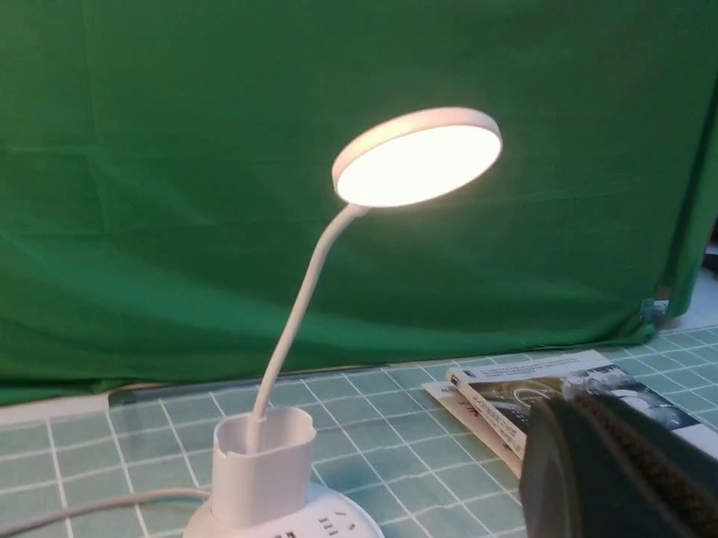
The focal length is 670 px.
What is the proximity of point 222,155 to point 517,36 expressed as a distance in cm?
29.3

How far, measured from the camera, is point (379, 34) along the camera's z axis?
58.3cm

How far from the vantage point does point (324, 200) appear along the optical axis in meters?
0.618

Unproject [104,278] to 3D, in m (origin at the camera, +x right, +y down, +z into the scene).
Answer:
(-0.214, 0.008, 0.558)

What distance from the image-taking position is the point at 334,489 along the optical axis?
1.632 ft

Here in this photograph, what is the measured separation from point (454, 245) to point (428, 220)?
4.2 centimetres

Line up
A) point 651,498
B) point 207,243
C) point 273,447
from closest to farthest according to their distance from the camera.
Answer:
point 651,498 < point 273,447 < point 207,243

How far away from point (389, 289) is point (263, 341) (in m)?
0.136

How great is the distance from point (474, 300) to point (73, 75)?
1.421ft

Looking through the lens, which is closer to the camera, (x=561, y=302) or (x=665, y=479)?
(x=665, y=479)

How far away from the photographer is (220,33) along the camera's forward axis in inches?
21.08

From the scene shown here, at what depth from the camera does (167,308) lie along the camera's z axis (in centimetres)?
58.3

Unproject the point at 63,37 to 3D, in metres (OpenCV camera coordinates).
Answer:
(-0.219, -0.172, 0.495)

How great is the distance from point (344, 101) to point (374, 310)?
0.207 m

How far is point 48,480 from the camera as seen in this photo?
474 millimetres

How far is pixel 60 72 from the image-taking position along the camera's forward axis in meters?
0.502

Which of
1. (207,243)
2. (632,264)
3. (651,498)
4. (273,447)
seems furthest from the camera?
(632,264)

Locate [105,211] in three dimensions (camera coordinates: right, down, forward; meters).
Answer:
(-0.209, -0.048, 0.547)

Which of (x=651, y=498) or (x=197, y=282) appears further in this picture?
(x=197, y=282)

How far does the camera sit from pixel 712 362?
793 millimetres

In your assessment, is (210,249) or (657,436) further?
(210,249)

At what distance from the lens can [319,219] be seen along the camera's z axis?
62.2 centimetres

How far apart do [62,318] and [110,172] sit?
128mm
